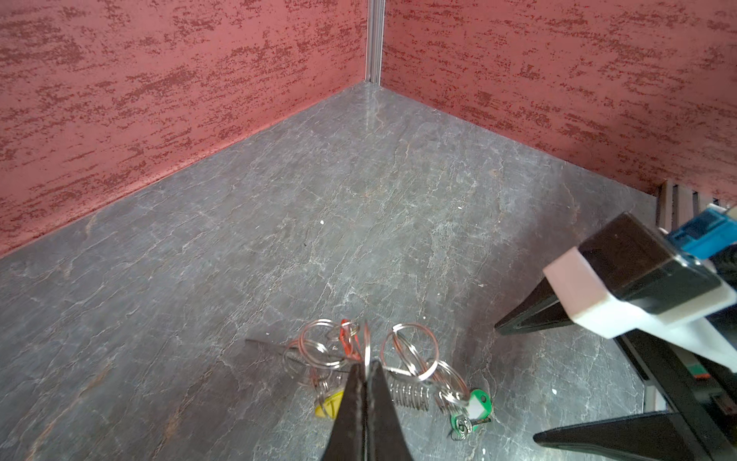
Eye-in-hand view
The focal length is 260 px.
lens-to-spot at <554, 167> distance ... 52 cm
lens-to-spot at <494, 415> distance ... 26 cm
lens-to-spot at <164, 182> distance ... 45 cm
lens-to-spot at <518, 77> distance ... 57 cm
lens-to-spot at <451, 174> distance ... 50 cm
